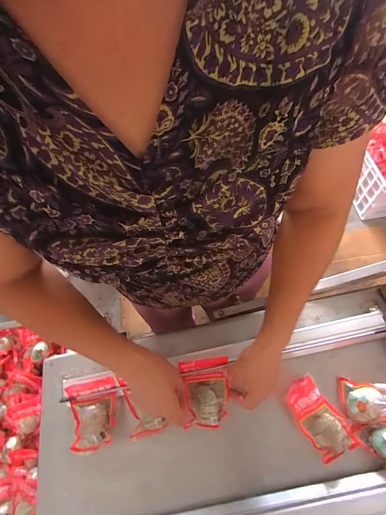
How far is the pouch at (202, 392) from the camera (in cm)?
45.6
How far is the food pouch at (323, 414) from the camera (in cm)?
42.4
